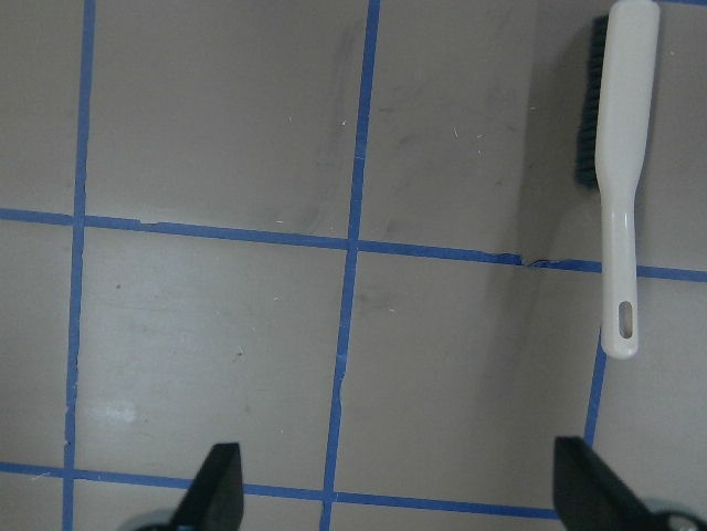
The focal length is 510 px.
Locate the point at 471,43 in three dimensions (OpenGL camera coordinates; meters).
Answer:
(0.099, 0.191, -0.438)

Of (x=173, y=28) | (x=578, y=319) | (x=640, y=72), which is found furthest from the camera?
(x=578, y=319)

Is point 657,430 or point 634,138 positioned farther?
point 657,430

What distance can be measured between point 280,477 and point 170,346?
160 mm

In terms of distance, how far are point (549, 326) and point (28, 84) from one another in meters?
0.507

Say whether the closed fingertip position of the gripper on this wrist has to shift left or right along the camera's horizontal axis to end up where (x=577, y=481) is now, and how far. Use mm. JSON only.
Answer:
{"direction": "right", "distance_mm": 44}

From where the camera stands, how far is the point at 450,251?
1.508 ft

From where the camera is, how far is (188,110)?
44.3 centimetres

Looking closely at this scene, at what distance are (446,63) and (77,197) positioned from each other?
34.3cm

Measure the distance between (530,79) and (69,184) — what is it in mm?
413

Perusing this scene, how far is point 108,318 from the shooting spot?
1.523 feet

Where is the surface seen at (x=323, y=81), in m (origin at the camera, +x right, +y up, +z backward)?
(-0.027, 0.160, -0.441)

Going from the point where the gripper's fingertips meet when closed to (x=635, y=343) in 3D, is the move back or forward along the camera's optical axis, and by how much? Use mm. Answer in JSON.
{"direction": "forward", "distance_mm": 217}

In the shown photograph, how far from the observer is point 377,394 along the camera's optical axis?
1.558ft

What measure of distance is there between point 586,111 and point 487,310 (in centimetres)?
19.3

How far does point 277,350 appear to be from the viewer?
1.539 feet

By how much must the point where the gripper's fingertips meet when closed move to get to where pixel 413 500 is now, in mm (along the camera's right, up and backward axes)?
(44, -164, -327)

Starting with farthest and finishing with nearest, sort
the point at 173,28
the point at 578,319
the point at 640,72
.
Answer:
the point at 578,319 > the point at 173,28 > the point at 640,72

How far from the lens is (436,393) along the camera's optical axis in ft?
1.559

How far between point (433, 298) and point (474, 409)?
0.113 meters

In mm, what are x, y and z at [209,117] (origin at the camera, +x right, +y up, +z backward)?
(-126, 129, -444)

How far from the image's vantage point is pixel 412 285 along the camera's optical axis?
46.3 cm

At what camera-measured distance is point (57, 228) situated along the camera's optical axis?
1.491 ft

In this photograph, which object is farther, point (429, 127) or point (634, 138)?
point (429, 127)

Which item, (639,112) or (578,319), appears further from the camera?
(578,319)

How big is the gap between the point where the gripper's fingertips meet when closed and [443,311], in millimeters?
314

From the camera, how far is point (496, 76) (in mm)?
442
